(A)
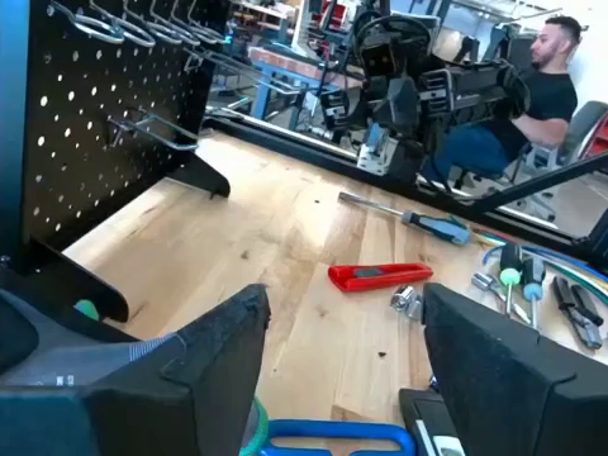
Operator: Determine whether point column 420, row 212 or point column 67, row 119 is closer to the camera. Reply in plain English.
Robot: Closer: point column 67, row 119
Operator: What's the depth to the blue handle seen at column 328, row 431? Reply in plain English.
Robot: Somewhere near 25 centimetres.
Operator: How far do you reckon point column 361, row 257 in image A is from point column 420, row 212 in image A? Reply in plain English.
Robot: approx 24 centimetres
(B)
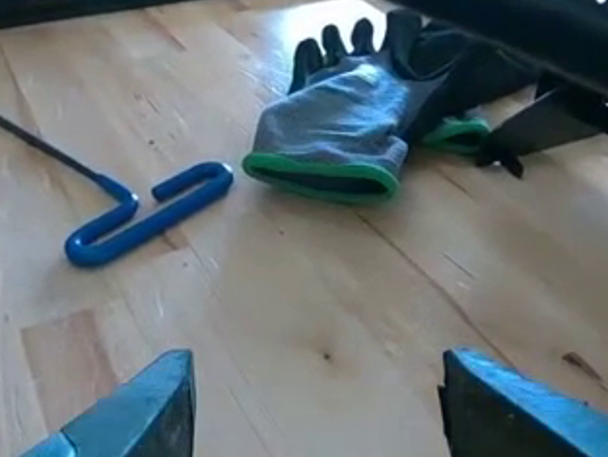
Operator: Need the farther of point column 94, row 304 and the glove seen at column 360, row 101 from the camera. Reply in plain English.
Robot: Farther: the glove seen at column 360, row 101
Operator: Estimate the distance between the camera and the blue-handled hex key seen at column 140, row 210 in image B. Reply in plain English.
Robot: 33 centimetres from the camera.
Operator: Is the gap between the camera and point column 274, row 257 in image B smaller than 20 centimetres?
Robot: no
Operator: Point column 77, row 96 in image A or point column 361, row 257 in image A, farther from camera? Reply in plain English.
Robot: Point column 361, row 257 in image A is farther.
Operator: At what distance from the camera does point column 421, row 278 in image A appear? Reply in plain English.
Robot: The camera is 47 centimetres from point column 421, row 278 in image A.
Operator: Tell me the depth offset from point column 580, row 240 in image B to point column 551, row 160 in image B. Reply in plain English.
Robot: My estimate is 6 centimetres.
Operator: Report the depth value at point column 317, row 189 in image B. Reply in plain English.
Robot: 34 centimetres.
